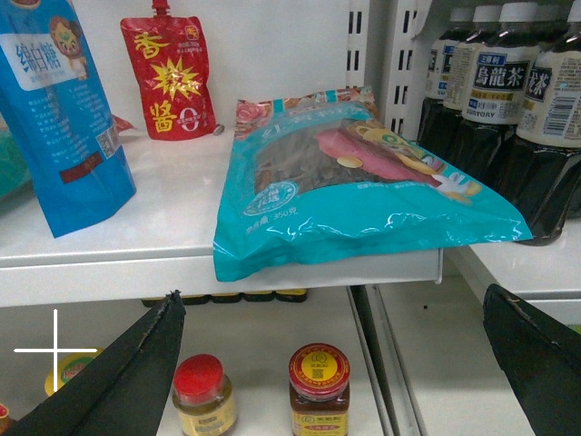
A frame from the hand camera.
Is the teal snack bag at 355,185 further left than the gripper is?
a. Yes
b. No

b. No

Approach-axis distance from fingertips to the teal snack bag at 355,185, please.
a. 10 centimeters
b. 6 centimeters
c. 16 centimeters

c. 16 centimeters

